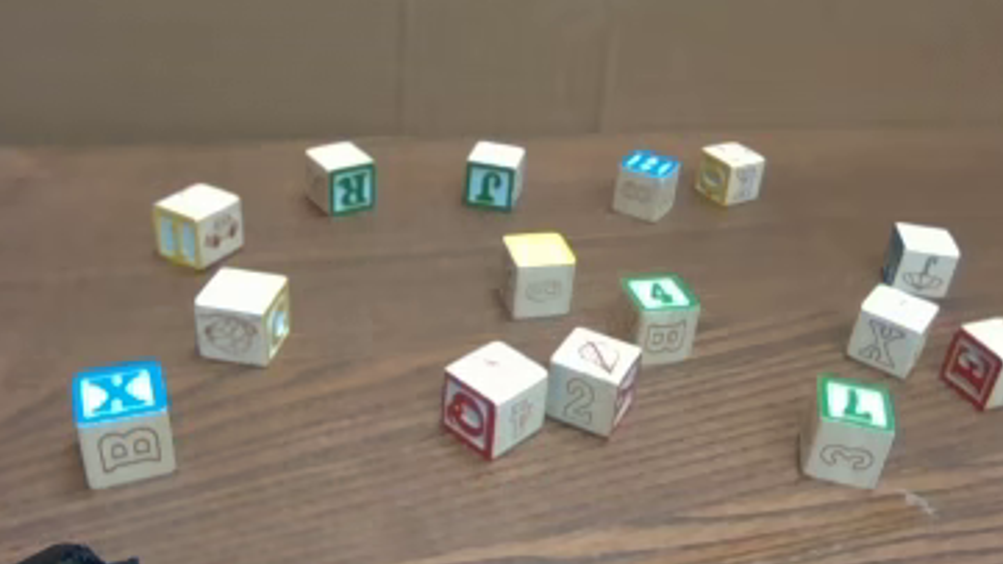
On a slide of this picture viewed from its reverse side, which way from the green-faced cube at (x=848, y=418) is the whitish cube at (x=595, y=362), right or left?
right

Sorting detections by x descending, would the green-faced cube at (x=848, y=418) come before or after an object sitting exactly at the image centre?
before

